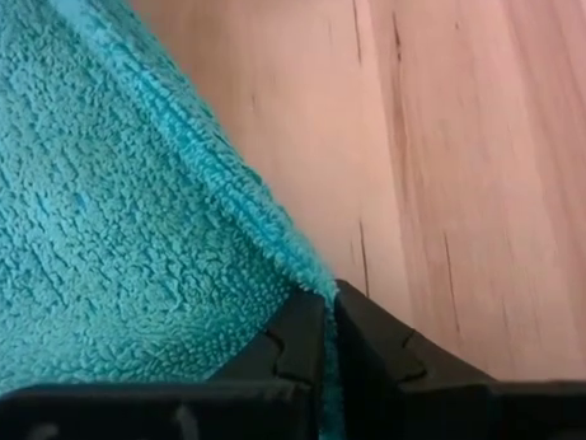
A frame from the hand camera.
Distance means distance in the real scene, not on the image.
Distance (the spot at pixel column 125, row 122, the spot at pixel column 59, row 112) = 1.9 centimetres
camera depth of the spot at pixel column 296, row 268 = 10.0 centimetres
the spot at pixel column 132, row 183 distance from lens = 10.8 centimetres
the spot at pixel column 59, row 112 observed depth = 11.1 centimetres
range to the spot at pixel column 149, row 88 = 10.8 centimetres
camera range to the spot at pixel column 252, row 111 = 11.2 centimetres
the spot at pixel column 340, row 51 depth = 11.7 centimetres
